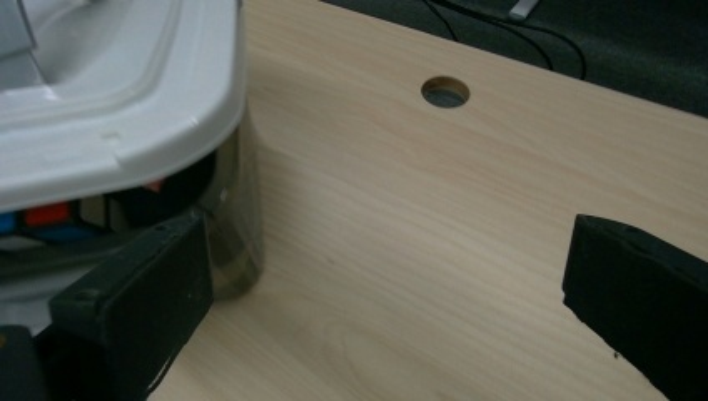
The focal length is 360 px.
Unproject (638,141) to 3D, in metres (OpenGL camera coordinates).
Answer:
(0.260, 0.054, -0.328)

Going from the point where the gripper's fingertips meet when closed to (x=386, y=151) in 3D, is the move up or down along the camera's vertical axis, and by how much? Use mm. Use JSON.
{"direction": "up", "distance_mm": 51}

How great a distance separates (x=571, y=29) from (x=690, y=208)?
4.993 feet

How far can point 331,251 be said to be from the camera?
278 mm

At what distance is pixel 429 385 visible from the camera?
0.227 metres

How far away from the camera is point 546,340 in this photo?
0.783 ft

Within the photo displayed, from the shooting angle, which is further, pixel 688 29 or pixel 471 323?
pixel 688 29

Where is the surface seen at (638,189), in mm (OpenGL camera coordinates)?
(237, 9, -299)

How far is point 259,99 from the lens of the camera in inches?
14.70

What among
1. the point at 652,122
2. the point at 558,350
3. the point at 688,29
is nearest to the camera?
the point at 558,350

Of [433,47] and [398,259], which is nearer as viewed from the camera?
[398,259]

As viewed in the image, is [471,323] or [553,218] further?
[553,218]

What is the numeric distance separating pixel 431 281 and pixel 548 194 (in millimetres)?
128

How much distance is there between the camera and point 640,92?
4.173ft

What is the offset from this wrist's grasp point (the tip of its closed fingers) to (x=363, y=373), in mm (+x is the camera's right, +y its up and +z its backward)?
(-3, -104, -119)

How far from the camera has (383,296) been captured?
10.16 inches

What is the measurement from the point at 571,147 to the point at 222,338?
0.329 metres

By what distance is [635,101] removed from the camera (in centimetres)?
35.6

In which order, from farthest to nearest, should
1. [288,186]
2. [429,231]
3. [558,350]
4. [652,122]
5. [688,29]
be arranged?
[688,29] > [652,122] > [288,186] > [429,231] > [558,350]

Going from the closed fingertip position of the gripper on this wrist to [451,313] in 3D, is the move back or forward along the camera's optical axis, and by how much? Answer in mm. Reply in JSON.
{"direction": "forward", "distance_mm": 137}

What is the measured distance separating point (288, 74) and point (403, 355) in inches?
11.95

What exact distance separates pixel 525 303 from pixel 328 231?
0.152 m

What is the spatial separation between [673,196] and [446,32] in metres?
1.379

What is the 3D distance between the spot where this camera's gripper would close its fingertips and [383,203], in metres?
0.188

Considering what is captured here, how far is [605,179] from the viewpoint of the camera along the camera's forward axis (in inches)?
12.04

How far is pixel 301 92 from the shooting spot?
0.377m

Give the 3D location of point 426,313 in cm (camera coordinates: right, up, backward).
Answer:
(5.1, -7.8, -25.0)
